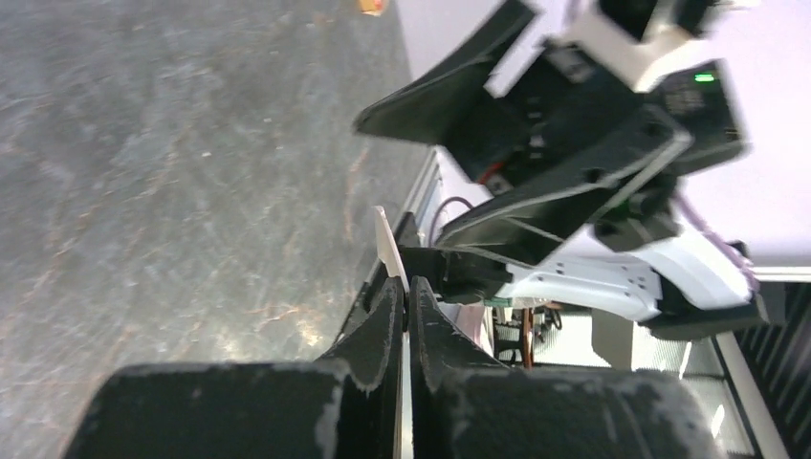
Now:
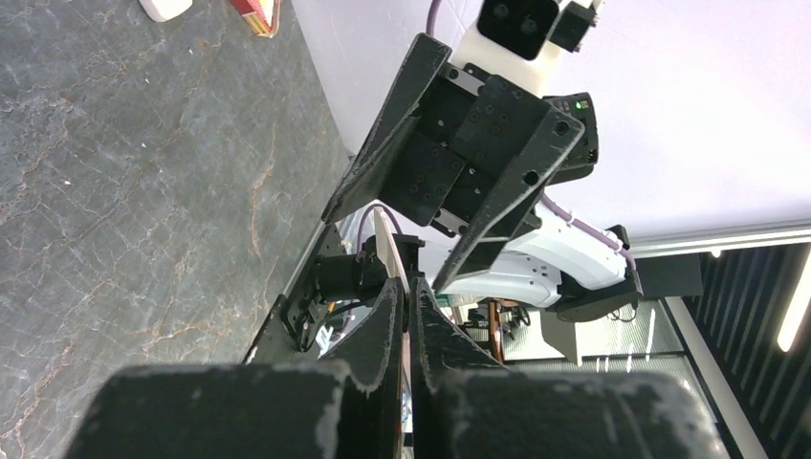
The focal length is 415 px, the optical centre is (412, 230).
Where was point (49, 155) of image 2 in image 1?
[194, 124]
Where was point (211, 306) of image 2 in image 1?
[310, 290]
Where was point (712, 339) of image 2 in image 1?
[757, 368]
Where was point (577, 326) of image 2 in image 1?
[634, 341]
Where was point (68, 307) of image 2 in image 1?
[199, 282]
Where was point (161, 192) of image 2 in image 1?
[278, 170]
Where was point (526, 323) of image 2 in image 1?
[557, 327]
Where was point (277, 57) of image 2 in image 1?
[378, 37]
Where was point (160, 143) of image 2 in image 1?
[280, 119]
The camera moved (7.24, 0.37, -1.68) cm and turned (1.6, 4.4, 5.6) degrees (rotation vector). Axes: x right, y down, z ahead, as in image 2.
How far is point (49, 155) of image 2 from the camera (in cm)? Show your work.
In image 1: (194, 124)
Lens distortion: small
Corrected for the turn = (194, 124) rotated by (-1.6, -4.4, -5.6) degrees = (144, 156)
Parallax in x = 144 - 49 = 95 px
Pixels from centre = 144 - 412 = -268 px
Depth = (focal length * move right - pixels from centre * move ahead) / parallax = (415 * 7.24 - (-268) * (-1.68)) / 95 = (3004.6 - 450.24) / 95 = 2554.36 / 95 = 26.9 cm
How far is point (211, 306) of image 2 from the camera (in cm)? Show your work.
In image 1: (310, 290)
Lens distortion: small
Corrected for the turn = (310, 290) rotated by (-1.6, -4.4, -5.6) degrees = (282, 315)
Parallax in x = 282 - 211 = 71 px
Pixels from centre = 282 - 412 = -130 px
Depth = (focal length * move right - pixels from centre * move ahead) / parallax = (415 * 7.24 - (-130) * (-1.68)) / 71 = (3004.6 - 218.4) / 71 = 2786.2 / 71 = 39.2 cm
